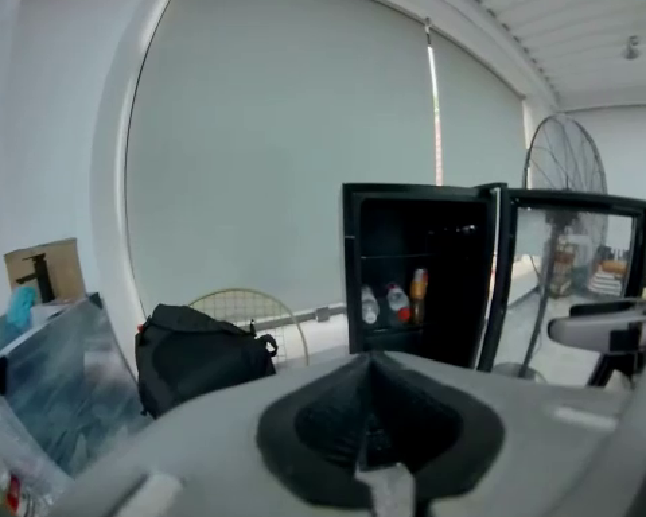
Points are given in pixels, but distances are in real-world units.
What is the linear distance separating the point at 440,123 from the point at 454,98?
0.298m

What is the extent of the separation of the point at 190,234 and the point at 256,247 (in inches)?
12.15

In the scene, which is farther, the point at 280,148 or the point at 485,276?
the point at 280,148

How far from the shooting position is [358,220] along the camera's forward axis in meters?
0.402

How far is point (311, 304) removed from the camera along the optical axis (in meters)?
1.083

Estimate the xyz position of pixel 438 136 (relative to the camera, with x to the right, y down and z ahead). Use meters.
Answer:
(0.727, -0.814, 1.072)

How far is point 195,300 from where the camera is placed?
2.438 ft

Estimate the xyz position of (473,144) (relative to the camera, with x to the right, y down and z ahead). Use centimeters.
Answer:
(110.8, -88.5, 115.6)

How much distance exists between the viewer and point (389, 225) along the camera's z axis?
0.700 m

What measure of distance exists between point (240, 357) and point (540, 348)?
1.433 meters

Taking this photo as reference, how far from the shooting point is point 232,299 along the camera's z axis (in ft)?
2.619

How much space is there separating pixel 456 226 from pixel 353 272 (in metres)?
0.321

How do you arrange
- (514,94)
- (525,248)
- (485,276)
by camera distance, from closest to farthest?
1. (525,248)
2. (485,276)
3. (514,94)

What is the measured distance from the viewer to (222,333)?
2.035 feet

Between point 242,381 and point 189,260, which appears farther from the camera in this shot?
point 189,260

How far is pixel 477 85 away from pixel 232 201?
2.047m

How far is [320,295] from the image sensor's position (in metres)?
1.086

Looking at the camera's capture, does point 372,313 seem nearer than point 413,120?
Yes

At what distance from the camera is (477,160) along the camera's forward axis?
119.4 centimetres

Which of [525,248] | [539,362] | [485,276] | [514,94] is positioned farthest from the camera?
[514,94]

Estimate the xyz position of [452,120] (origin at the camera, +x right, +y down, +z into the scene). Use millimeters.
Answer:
(874, -989, 1072)

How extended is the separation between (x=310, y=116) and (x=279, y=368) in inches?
47.09

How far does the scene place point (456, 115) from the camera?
107.1cm
